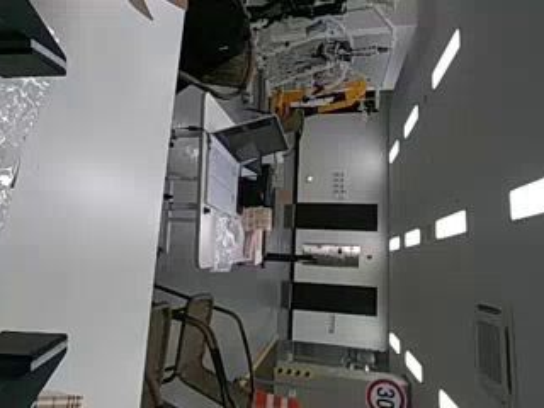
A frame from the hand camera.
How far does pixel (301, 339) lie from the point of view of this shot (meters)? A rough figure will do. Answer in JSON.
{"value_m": 9.6}

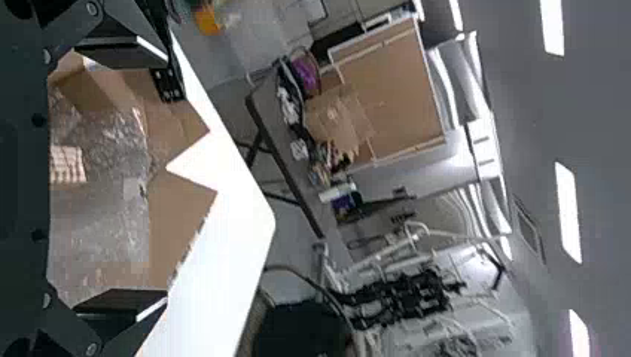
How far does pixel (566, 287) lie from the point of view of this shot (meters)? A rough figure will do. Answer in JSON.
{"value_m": 4.1}

